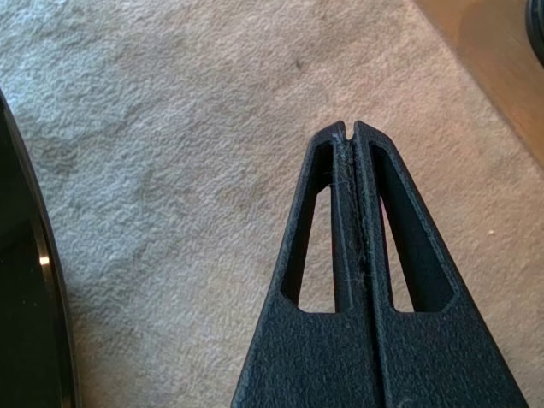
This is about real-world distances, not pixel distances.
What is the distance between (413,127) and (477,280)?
209mm

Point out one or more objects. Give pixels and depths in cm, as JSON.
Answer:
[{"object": "rug", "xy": [233, 26], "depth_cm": 75.1}]

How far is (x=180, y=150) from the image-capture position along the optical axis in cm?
72.6

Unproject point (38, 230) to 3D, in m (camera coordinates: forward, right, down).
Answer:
(0.274, -0.112, 0.013)

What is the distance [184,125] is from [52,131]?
172 mm

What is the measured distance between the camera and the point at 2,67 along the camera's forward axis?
29.74 inches

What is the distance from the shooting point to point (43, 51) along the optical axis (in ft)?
2.490

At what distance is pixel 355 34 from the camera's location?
74.1 cm

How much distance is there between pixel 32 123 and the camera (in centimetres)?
73.7

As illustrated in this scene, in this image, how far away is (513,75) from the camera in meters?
0.723

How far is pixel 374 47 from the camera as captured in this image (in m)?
0.737

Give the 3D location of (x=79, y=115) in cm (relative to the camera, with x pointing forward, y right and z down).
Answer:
(74.0, -25.1, -11.6)

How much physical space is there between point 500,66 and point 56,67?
0.598m

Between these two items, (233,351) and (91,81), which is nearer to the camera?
(233,351)

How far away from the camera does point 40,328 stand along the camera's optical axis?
263mm

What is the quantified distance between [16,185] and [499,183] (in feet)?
1.940

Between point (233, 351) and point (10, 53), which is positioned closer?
point (233, 351)
